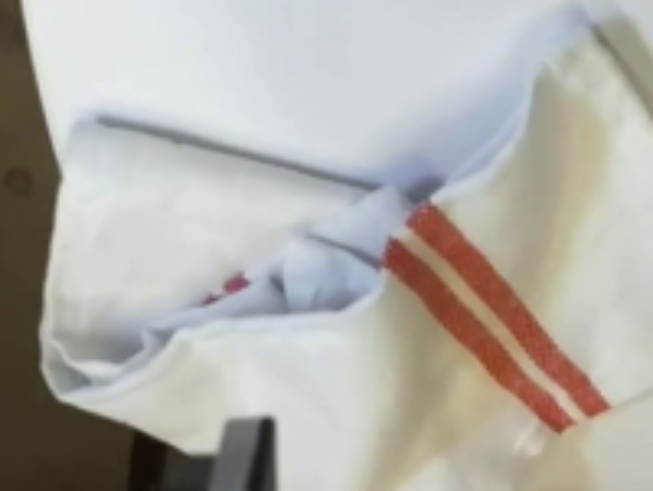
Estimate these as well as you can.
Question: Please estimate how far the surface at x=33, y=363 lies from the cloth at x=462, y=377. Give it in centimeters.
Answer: Approximately 110.4 centimeters.

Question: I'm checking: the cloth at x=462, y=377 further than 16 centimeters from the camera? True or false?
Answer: true

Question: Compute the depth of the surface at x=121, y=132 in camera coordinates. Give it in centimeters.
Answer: The depth is 34.9 centimeters.

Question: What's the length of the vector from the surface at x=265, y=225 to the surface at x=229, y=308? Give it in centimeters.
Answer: Close to 3.1 centimeters.

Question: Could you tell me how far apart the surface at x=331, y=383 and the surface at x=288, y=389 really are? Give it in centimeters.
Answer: I get 1.6 centimeters.

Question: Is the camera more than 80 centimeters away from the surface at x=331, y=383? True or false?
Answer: false

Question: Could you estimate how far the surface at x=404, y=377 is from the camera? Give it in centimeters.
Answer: About 35.0 centimeters from the camera.

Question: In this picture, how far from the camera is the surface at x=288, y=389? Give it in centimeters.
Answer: Roughly 35.7 centimeters.

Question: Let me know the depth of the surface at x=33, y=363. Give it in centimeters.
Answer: Roughly 140.0 centimeters.

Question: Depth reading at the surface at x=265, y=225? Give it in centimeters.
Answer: It's 35.9 centimeters away.

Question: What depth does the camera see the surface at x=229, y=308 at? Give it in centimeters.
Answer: Close to 37.0 centimeters.

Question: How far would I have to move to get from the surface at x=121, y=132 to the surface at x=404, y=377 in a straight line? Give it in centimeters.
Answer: Around 11.3 centimeters, point to point.

